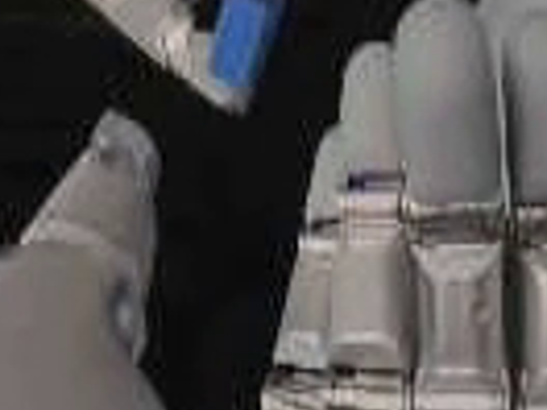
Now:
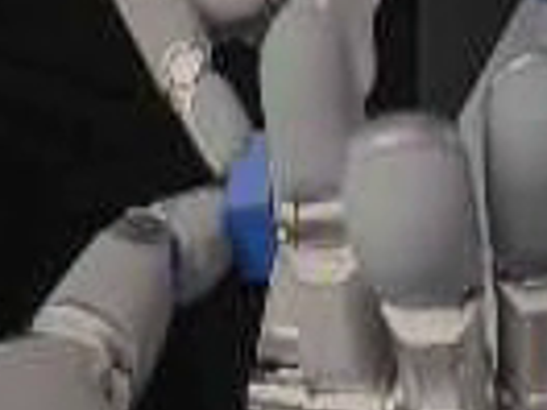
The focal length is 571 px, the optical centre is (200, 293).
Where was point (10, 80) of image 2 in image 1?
[16, 144]
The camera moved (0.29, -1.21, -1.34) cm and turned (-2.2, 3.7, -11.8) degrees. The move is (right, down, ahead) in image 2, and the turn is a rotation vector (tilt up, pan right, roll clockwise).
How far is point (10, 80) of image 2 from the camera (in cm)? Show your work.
Match in image 1: (16, 144)
Lens distortion: too large to triangulate
Estimated depth: about 80.9 cm
